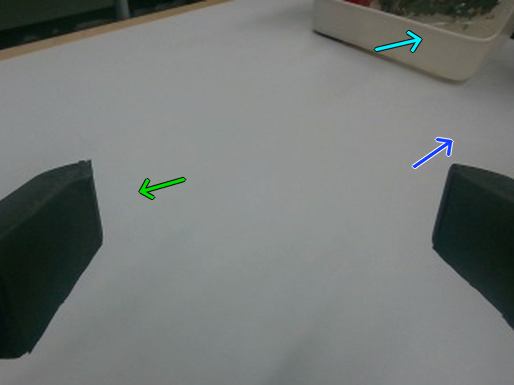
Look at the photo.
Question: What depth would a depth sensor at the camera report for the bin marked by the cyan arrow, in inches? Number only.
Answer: 15.5

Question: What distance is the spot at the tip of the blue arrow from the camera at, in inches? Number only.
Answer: 12.4

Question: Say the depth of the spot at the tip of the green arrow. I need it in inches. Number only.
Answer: 9.3

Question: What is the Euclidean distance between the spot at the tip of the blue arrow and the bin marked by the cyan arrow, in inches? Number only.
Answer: 5.8

